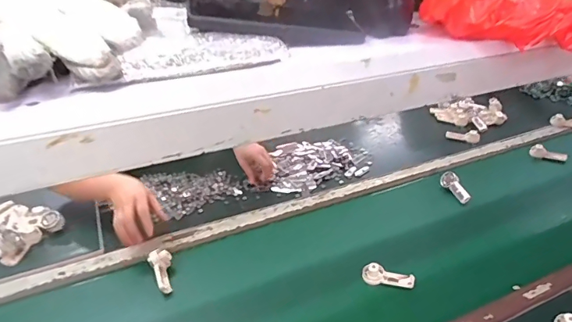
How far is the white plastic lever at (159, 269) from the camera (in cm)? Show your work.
Edge pixels: (163, 249), (164, 295)
True size ≈ 8.4 cm
Apparent size = √((164 − 163)² + (295 − 249)²) = 46 px
Focal length ≈ 440 px
Distance from the camera = focal length × true size ÷ apparent size = 440 × 8.4 ÷ 46 = 80.3 cm
